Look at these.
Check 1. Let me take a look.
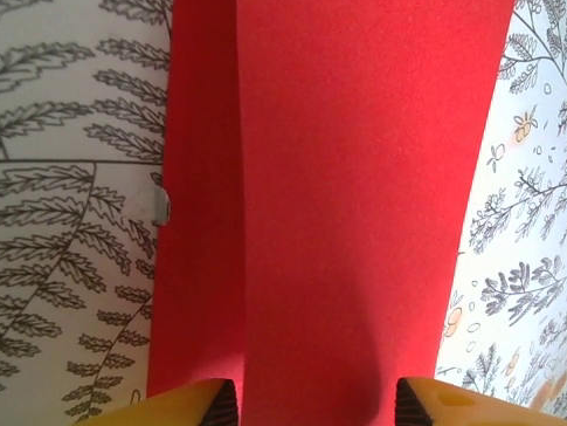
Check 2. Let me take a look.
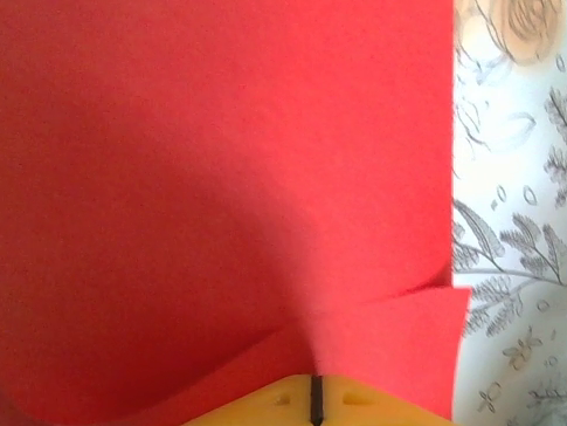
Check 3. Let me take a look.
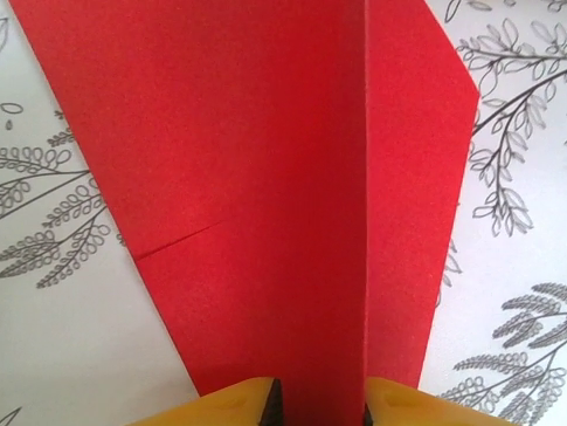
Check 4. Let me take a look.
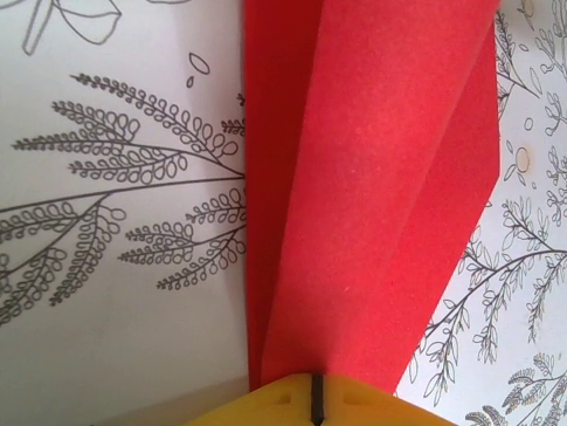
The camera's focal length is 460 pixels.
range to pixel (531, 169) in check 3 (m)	0.11
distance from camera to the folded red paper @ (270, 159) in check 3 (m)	0.10
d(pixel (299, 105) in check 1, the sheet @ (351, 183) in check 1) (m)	0.02
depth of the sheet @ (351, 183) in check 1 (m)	0.10
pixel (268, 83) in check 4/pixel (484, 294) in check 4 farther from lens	pixel (484, 294) in check 4
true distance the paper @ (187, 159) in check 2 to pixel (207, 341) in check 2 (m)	0.03
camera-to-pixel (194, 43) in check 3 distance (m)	0.11
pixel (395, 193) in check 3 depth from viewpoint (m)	0.11
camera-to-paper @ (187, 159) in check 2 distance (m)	0.07
